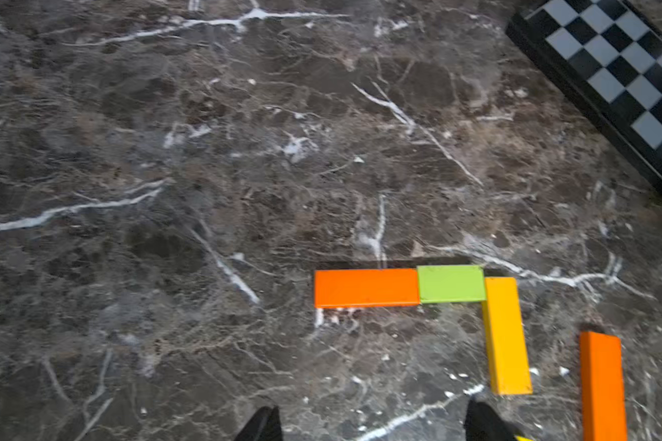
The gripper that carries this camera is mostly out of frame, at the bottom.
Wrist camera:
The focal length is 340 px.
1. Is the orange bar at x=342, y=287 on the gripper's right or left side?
Left
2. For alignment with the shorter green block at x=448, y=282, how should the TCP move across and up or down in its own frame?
Right 70 mm / down 86 mm
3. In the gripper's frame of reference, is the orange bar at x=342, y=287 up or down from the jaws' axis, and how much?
Down 82 mm
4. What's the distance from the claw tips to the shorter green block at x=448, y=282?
211 mm
